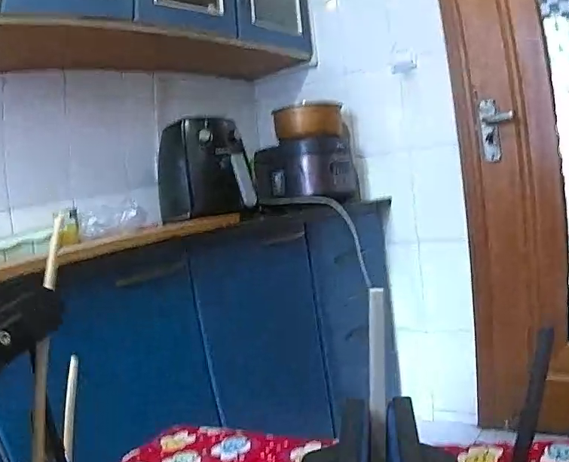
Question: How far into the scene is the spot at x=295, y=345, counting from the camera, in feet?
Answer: 3.7 feet

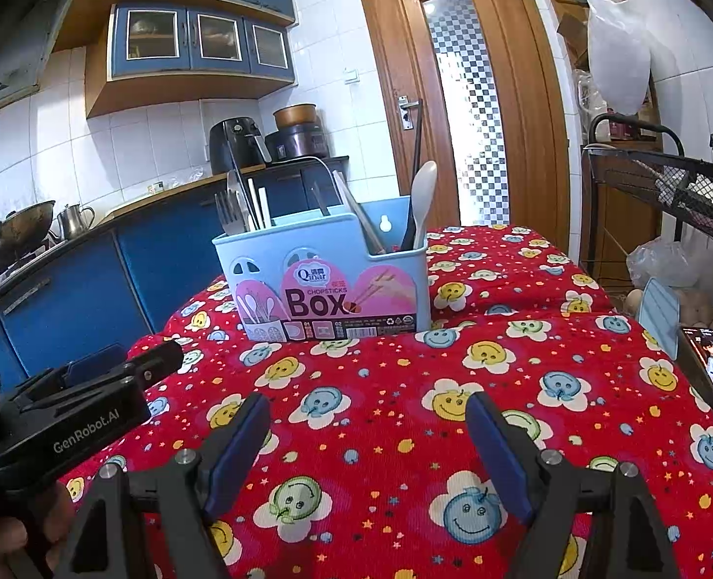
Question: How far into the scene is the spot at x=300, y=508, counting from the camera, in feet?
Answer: 0.4 feet

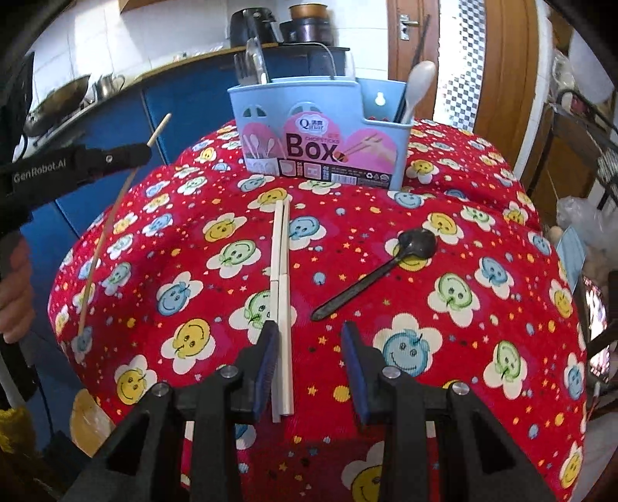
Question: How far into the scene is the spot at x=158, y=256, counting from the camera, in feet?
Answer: 0.6 feet

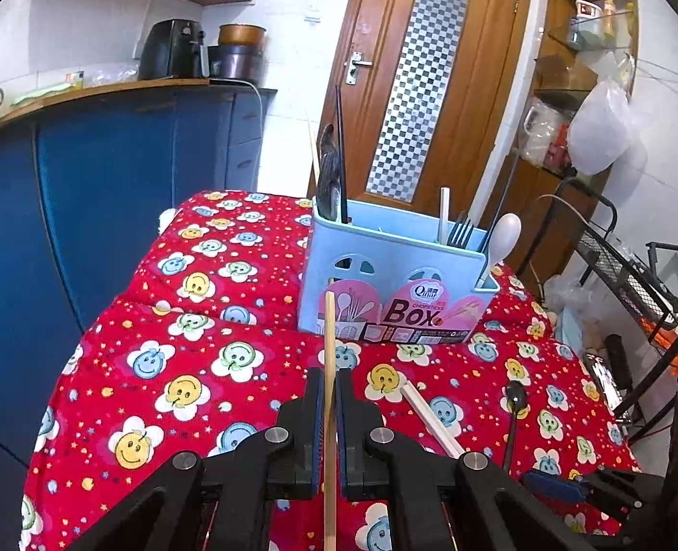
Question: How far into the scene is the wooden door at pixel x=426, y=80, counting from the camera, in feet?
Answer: 3.9 feet

